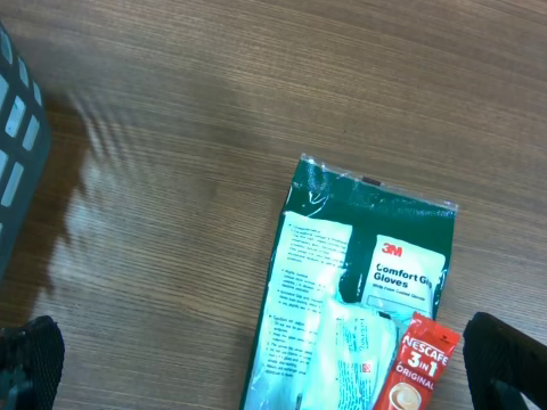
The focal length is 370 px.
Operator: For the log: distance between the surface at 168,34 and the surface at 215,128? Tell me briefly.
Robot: 9.3 centimetres or so.
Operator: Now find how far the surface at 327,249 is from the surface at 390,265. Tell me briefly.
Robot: They're about 4.9 centimetres apart.
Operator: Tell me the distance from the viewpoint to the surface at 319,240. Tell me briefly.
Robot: 27.8 centimetres, roughly.
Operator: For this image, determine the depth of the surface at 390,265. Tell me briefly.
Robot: I'd estimate 27.9 centimetres.
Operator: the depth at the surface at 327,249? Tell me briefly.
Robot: It's 27.7 centimetres away.
